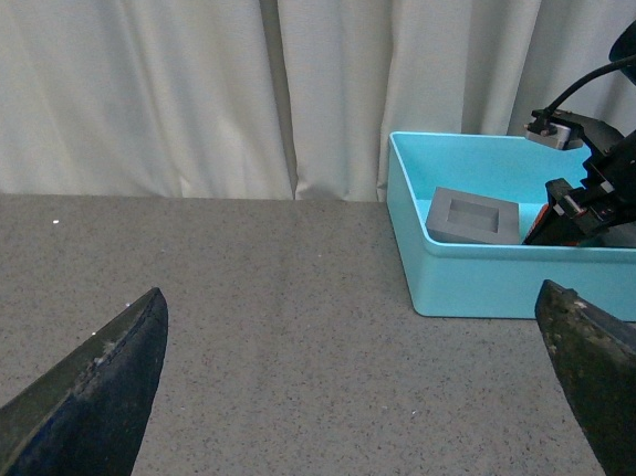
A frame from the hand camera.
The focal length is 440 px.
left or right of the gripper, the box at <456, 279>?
right

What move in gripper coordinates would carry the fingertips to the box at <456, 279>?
right 133 millimetres / down 192 millimetres / forward 252 millimetres

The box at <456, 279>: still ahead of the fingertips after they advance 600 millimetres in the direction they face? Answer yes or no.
no

